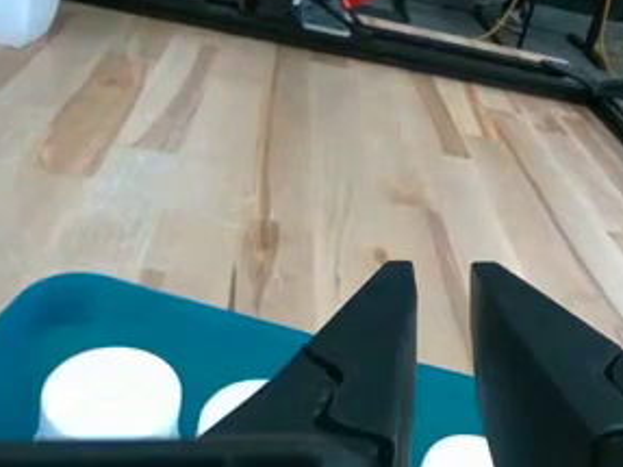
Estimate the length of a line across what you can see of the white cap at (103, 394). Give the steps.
Real span ≈ 3.4 cm
Edge pixels: (42, 394), (181, 394)
Apparent span = 181 − 42 = 139 px
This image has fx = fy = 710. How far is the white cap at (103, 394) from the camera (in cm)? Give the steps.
Depth = focal length × real span / apparent span = 710 × 3.4 / 139 = 17.4 cm
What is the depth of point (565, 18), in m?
4.502
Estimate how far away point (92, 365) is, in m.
0.186
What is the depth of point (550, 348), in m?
0.076
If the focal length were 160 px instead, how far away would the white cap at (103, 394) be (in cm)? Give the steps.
Depth = focal length × real span / apparent span = 160 × 3.4 / 139 = 3.9 cm
